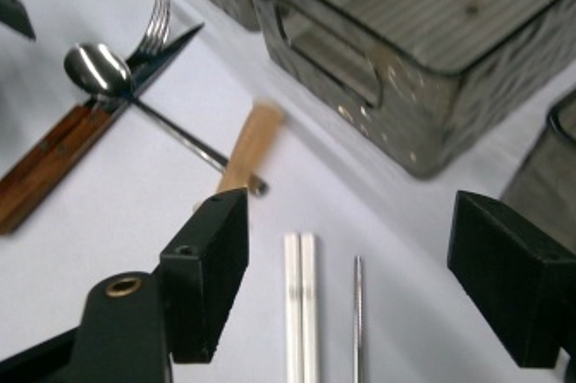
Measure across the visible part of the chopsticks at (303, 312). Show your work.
Real size ≈ 1.4 cm
Edge pixels: (285, 312), (316, 312)
Size in the image = 316 - 285 = 31 px
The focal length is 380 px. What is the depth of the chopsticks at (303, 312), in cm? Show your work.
Depth = focal length × real size / size in the image = 380 × 1.4 / 31 = 17.2 cm
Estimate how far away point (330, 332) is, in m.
0.167
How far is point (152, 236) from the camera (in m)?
0.207
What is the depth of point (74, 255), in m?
0.210
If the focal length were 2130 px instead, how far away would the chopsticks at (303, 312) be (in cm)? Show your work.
Depth = focal length × real size / size in the image = 2130 × 1.4 / 31 = 96.2 cm
